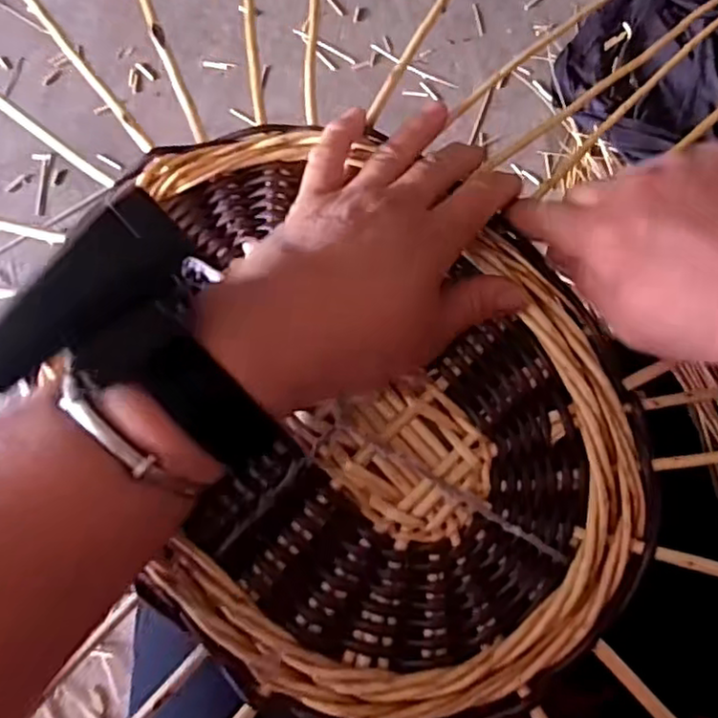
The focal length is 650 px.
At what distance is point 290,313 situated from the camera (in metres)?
0.258

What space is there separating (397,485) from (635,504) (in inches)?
4.20

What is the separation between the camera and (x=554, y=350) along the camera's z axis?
1.003ft

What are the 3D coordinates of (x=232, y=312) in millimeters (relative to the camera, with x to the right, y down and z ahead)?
(-45, -20, 254)

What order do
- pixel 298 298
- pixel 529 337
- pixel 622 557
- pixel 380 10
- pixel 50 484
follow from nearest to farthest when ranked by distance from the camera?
pixel 50 484, pixel 298 298, pixel 622 557, pixel 529 337, pixel 380 10

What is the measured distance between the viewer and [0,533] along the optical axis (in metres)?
0.225

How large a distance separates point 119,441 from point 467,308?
0.475ft

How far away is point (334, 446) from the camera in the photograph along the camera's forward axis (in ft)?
1.038

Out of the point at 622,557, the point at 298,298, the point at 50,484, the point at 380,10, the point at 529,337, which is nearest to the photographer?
the point at 50,484

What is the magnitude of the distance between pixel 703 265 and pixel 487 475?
136mm

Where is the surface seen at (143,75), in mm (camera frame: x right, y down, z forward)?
(-388, -523, 1197)

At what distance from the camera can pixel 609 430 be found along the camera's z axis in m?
0.298

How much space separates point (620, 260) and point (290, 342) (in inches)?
5.27

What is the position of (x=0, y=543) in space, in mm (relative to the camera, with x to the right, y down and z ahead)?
(-101, 49, 226)

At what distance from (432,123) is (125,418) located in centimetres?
19.7

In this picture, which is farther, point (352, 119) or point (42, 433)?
point (352, 119)

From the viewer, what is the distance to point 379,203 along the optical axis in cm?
28.4

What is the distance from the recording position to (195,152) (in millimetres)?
338

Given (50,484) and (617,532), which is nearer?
(50,484)

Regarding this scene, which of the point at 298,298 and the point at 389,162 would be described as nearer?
the point at 298,298

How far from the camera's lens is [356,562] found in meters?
0.309

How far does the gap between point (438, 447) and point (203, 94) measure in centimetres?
110.7

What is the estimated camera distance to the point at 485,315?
0.301 m
